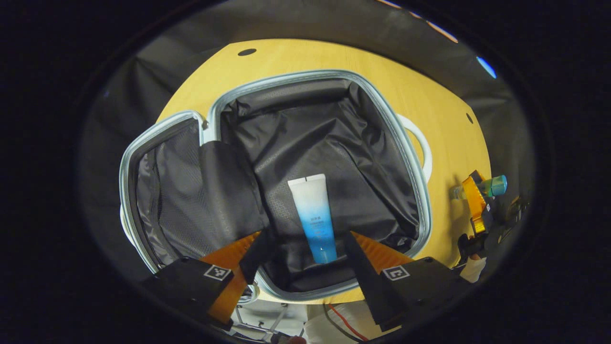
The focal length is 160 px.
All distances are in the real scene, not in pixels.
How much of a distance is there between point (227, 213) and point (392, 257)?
151 mm

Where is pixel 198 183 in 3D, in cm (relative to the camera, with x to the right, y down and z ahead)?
(-13.8, 1.3, 15.9)

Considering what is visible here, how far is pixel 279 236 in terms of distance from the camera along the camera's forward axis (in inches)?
7.65

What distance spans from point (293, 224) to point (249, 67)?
389 mm

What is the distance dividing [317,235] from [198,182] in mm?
173

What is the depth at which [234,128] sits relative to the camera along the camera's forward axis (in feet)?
0.649

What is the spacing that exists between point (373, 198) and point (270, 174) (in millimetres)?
155

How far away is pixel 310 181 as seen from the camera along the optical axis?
7.73 inches

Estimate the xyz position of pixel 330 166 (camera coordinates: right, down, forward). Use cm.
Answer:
(3.5, -1.3, 22.0)

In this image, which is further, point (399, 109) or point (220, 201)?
point (399, 109)

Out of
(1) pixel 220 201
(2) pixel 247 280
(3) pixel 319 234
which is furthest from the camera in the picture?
(3) pixel 319 234

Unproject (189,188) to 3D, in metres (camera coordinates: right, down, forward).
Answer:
(-0.155, 0.020, 0.158)

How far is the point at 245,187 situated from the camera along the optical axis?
0.164m

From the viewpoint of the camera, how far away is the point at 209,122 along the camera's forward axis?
5.78 inches

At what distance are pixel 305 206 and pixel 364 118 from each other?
169 mm

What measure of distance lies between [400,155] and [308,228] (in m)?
0.159

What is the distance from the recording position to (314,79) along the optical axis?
0.176 meters

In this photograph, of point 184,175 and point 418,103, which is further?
point 418,103

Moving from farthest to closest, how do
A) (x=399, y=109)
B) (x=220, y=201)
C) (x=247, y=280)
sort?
(x=399, y=109) → (x=220, y=201) → (x=247, y=280)

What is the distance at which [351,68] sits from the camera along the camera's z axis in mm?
281

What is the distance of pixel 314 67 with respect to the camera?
0.886 ft

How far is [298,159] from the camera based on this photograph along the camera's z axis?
8.58 inches

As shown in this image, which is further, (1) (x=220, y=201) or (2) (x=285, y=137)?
(2) (x=285, y=137)
